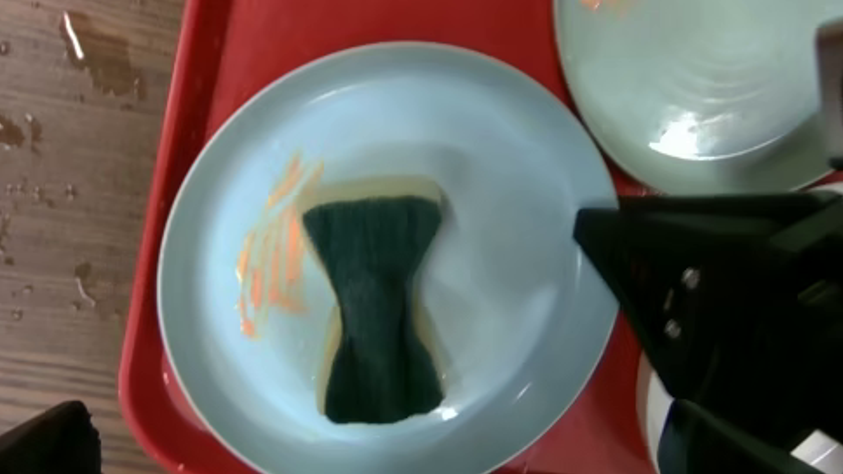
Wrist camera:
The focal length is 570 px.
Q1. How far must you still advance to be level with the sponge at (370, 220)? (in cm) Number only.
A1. 11.2

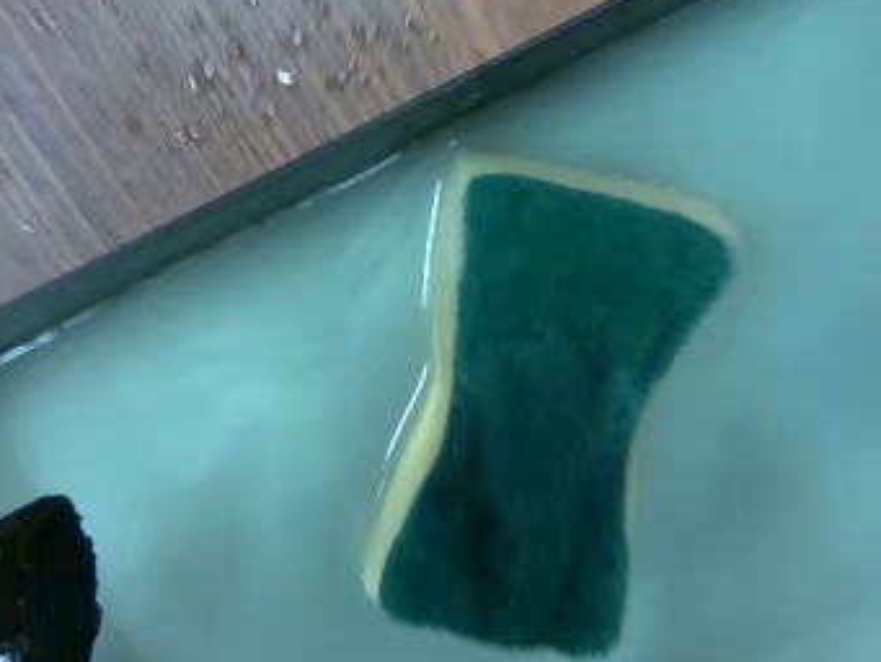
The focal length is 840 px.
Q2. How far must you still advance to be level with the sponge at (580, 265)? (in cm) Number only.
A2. 8.6

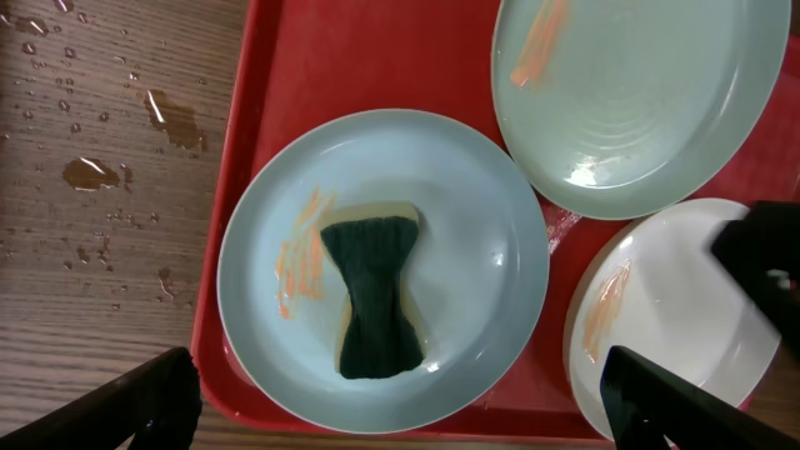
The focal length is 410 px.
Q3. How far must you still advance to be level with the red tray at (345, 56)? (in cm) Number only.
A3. 15.9

